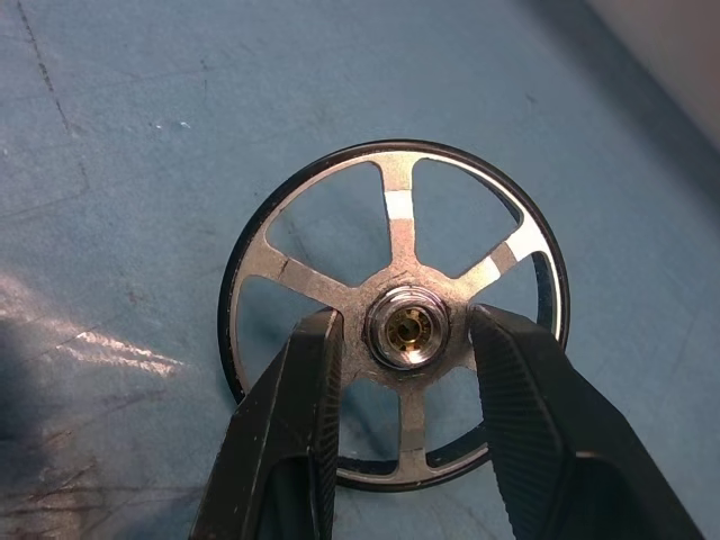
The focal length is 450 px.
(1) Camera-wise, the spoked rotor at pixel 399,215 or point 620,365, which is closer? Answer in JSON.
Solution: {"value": "spoked rotor at pixel 399,215"}
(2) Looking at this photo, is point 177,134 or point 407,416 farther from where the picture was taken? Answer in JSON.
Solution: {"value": "point 177,134"}
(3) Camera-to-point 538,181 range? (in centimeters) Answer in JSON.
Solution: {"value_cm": 22}
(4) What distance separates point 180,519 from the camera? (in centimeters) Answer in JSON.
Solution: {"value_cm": 10}
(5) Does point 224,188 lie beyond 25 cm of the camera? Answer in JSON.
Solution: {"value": false}
